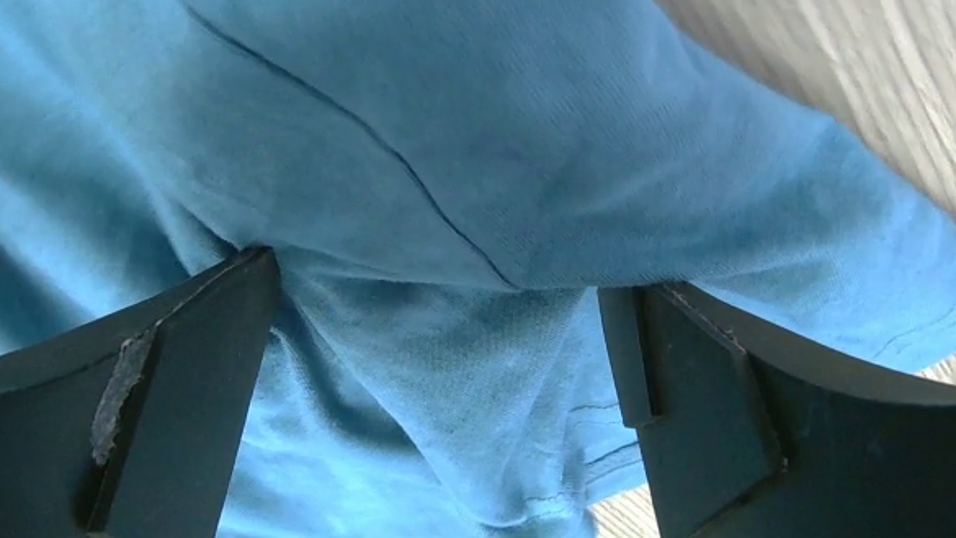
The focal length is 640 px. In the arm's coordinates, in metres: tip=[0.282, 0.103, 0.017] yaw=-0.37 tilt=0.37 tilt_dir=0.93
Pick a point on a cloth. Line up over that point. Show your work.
Cloth: pixel (350, 33)
Spot straight below the gripper: (433, 264)
Error right in the image ≈ -0.015 m
Error up in the image ≈ 0.055 m
Image right, in the arm's axes = (cos(yaw), sin(yaw)) = (cos(-0.37), sin(-0.37)) = (0.932, -0.362)
Image up, in the arm's axes = (-sin(yaw), cos(yaw)) = (0.362, 0.932)
Move = error right * image right + error up * image up = -0.015 * (0.932, -0.362) + 0.055 * (0.362, 0.932) = (0.006, 0.057) m
Goal = tip + move = (0.282, 0.103) + (0.006, 0.057) = (0.288, 0.160) m
Distance to move = sqrt(0.006^2 + 0.057^2) = 0.057 m
Lined up to begin with (within 0.02 m)? 0.057 >= 0.02, so no
